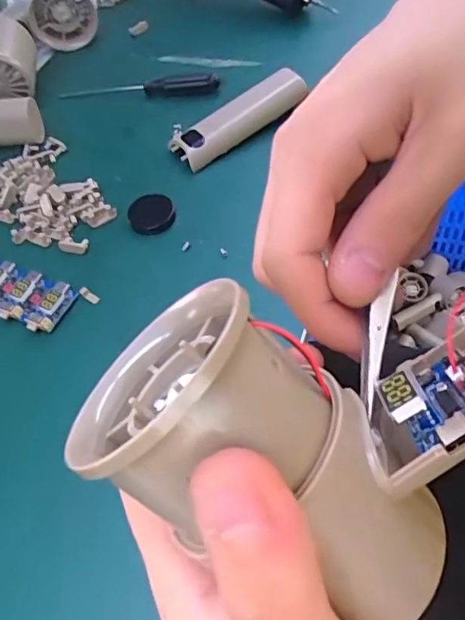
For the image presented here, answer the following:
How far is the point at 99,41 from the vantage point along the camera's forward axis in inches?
18.28

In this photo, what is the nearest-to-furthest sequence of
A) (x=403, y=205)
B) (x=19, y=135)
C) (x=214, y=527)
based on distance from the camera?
(x=214, y=527) → (x=403, y=205) → (x=19, y=135)

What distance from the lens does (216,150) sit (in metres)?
0.357

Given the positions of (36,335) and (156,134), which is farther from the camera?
(156,134)

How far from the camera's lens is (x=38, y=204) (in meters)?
0.346

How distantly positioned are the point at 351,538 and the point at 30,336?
22.5cm

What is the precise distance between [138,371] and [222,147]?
24.6 cm

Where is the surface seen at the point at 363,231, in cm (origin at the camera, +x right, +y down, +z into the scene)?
(3.9, -2.3, 15.3)

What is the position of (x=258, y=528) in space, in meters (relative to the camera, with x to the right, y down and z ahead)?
(0.005, 0.042, 0.101)

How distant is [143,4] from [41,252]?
30.2 cm

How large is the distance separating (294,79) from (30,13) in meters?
0.245

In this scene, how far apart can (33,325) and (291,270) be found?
0.190 meters

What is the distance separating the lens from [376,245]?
153 mm

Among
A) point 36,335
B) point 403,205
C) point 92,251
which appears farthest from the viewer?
point 92,251

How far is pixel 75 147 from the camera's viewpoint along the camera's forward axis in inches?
15.02

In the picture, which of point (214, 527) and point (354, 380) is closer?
point (214, 527)

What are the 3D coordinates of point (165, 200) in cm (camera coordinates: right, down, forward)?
(-4.4, -7.2, 33.7)

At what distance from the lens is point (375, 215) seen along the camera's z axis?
6.01 inches

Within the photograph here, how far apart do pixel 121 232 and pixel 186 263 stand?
51 millimetres

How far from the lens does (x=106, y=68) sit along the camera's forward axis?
0.438 metres

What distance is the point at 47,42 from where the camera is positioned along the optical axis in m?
0.452

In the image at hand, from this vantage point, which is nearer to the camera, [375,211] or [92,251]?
[375,211]

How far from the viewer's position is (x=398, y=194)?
0.493ft
